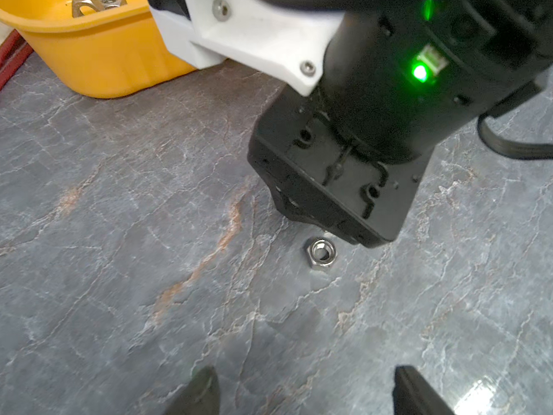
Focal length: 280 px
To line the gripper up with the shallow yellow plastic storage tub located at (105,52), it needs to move 13.7 centimeters left.
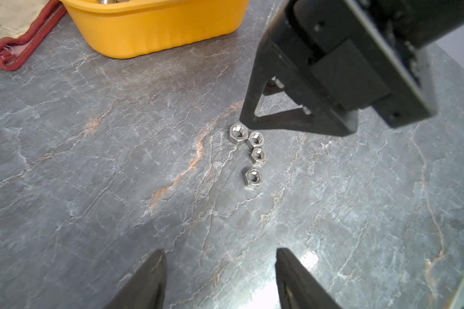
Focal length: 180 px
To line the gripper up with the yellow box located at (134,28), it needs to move 8.9 centimeters left.
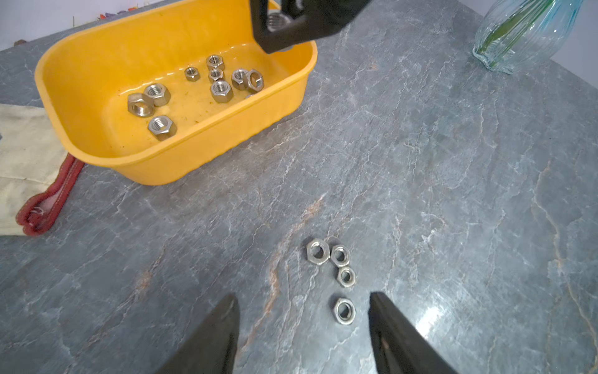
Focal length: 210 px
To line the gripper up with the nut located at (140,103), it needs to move 18.2 centimeters left.
